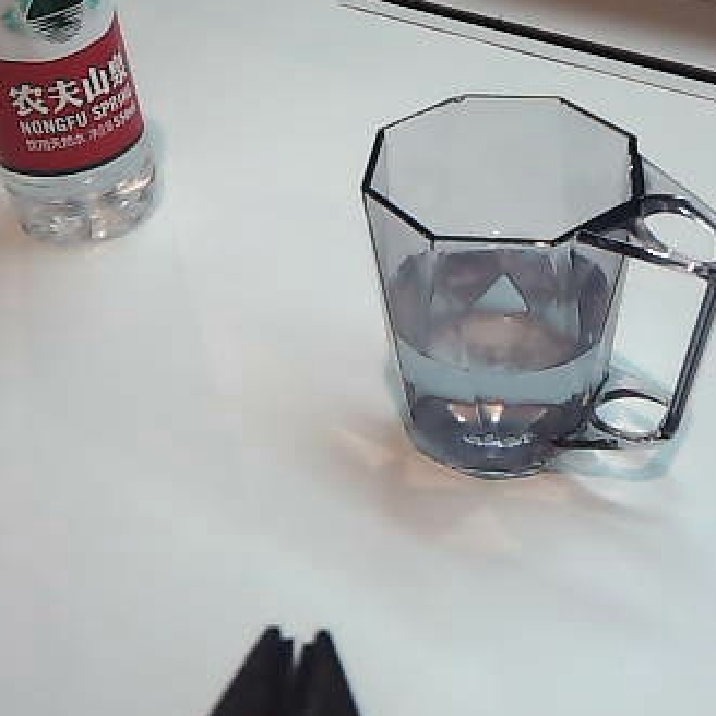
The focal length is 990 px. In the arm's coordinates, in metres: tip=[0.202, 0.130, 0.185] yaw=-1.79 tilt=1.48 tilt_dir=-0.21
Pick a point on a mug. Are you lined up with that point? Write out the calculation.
Mug: at (503, 293)
Where the gripper would land if it went straight down: below the image
Offset right in the image ~ 0.034 m
Offset up in the image ~ 0.160 m
Image right, in the arm's axes = (cos(yaw), sin(yaw)) = (cos(-1.79), sin(-1.79)) = (-0.217, -0.976)
Image up, in the arm's axes = (-sin(yaw), cos(yaw)) = (0.976, -0.217)
Move = offset right * image right + offset up * image up = 0.034 * (-0.217, -0.976) + 0.160 * (0.976, -0.217) = (0.149, -0.068) m
Target = tip + move = (0.202, 0.130) + (0.149, -0.068) = (0.351, 0.062) m
Length of the move = sqrt(0.149**2 + (-0.068)**2) = 0.164 m
Lined up (within 0.02 m)? 0.164 >= 0.02, so no
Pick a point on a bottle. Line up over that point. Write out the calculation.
Bottle: at (44, 29)
Where the gripper would land if it went straight down: below the image
Offset right in the image ~ -0.130 m
Offset up in the image ~ 0.299 m
Image right, in the arm's axes = (cos(yaw), sin(yaw)) = (cos(-1.79), sin(-1.79)) = (-0.217, -0.976)
Image up, in the arm's axes = (-sin(yaw), cos(yaw)) = (0.976, -0.217)
Move = offset right * image right + offset up * image up = -0.130 * (-0.217, -0.976) + 0.299 * (0.976, -0.217) = (0.320, 0.062) m
Target = tip + move = (0.202, 0.130) + (0.320, 0.062) = (0.522, 0.192) m
Length of the move = sqrt(0.320**2 + 0.062**2) = 0.326 m
Already lined up (within 0.02 m)? 0.326 >= 0.02, so no
